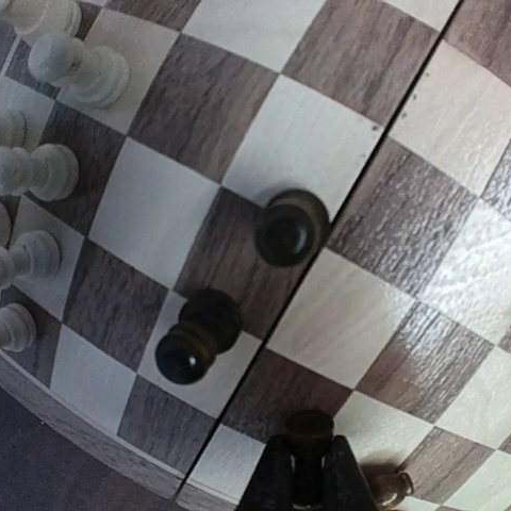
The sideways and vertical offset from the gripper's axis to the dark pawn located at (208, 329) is 2.2 cm to the left and 4.3 cm up.
